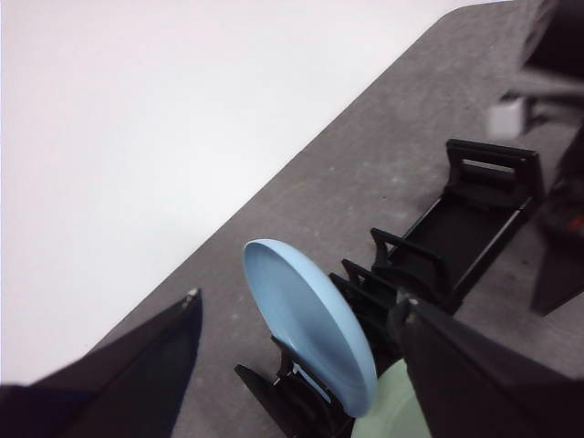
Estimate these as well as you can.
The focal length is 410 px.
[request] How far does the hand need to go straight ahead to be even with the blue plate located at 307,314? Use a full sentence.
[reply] Looking down the gripper's axis, the fingertips are behind the blue plate located at 307,314 by 0.276 m.
